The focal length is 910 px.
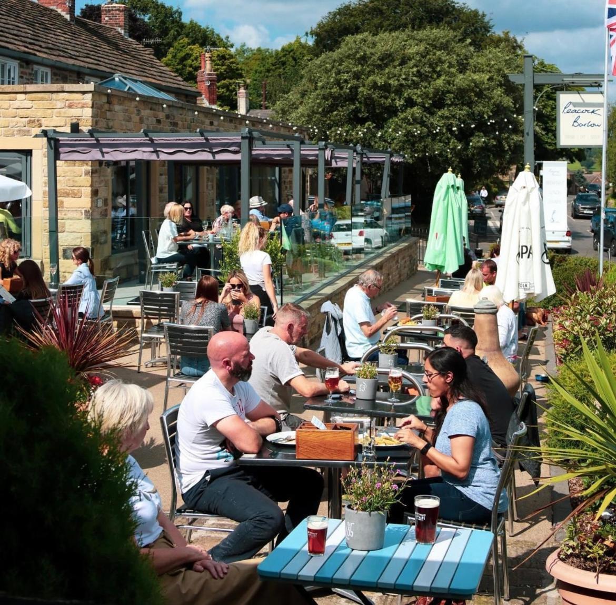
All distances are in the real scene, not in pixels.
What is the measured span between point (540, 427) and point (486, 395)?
2134 millimetres

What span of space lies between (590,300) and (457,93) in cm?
2647

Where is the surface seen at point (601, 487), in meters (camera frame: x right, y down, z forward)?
(1.64, 1.03, 5.05)

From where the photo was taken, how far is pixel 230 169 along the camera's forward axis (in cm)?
2700

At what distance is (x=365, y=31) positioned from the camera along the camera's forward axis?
4722cm

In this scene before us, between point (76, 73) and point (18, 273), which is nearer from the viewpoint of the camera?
point (18, 273)

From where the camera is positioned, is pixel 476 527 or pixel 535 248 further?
pixel 535 248

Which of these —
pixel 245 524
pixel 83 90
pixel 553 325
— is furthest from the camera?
pixel 83 90

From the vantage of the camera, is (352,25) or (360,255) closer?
(360,255)

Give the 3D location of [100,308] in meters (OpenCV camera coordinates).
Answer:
(-2.47, 0.08, 10.77)

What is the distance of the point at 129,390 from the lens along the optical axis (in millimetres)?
4066

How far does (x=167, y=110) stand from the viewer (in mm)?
19297

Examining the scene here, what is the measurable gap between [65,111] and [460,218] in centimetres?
737

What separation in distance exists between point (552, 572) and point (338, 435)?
1.29 meters

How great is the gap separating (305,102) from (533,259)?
2697 cm

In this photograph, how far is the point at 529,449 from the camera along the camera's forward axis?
4566 mm

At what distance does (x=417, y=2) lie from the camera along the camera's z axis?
47.8 meters

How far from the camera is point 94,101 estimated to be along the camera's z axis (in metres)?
16.3

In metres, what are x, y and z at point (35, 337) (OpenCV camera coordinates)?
(-2.38, 0.30, 7.90)

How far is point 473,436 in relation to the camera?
15.4ft

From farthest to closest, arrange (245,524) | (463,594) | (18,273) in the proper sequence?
(18,273), (245,524), (463,594)

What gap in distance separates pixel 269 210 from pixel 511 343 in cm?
2155

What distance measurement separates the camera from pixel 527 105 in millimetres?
15344
